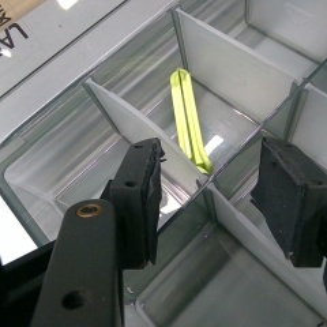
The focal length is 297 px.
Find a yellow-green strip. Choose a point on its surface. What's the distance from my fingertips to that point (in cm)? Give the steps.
Where the fingertips would meet: pixel (217, 168), depth: about 11.2 cm
Yellow-green strip: pixel (188, 119), depth: about 12.8 cm
Forward = object depth - fingertip depth = 12.8 - 11.2 = 1.6 cm
Right of the fingertips: about -1.1 cm
Down from the fingertips: about -2.1 cm
Total distance = sqrt(forward^2 + right^2 + down^2) = sqrt(1.6^2 + (-1.1)^2 + (-2.1)^2) = 2.9 cm
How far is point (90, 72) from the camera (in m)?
0.113
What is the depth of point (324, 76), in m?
0.115
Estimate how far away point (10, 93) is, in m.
0.177
